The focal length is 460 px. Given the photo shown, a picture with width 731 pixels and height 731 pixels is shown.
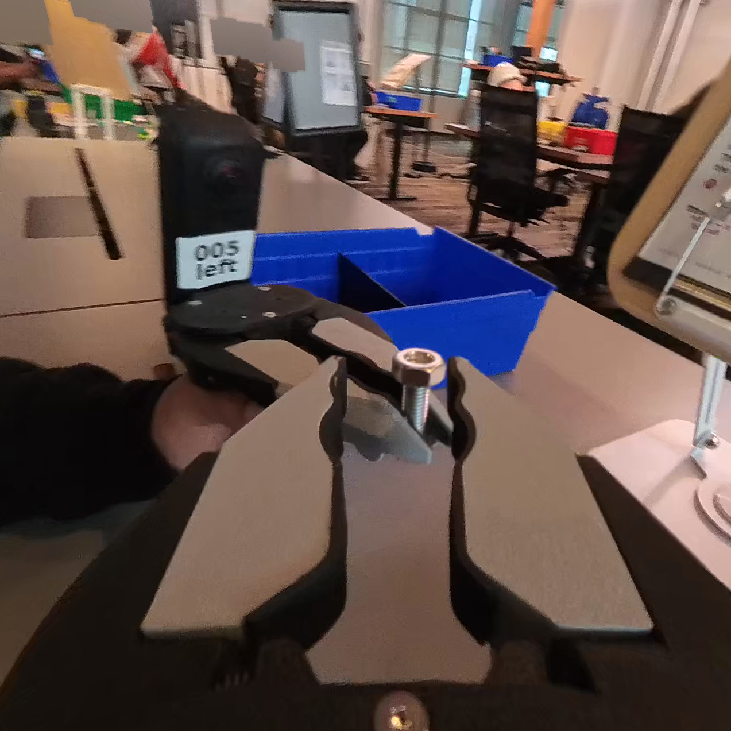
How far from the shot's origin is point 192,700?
0.05m

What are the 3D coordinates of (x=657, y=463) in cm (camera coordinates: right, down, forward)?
(25.9, 8.7, 38.4)

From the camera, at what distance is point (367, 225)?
0.97 m

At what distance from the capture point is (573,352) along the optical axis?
562 millimetres

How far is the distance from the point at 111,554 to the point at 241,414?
161 mm

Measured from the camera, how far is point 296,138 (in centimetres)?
143.3

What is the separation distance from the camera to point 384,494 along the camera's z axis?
340 millimetres

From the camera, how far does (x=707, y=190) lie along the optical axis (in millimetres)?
307

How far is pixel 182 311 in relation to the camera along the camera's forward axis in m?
0.23

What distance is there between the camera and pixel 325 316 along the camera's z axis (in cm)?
24.2

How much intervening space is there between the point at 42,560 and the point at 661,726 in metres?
0.33

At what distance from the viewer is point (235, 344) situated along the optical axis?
212mm

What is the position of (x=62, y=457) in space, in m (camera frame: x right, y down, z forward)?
(-0.183, 0.058, 0.293)

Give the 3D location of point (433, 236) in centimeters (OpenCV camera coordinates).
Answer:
(9.1, -16.5, 61.5)
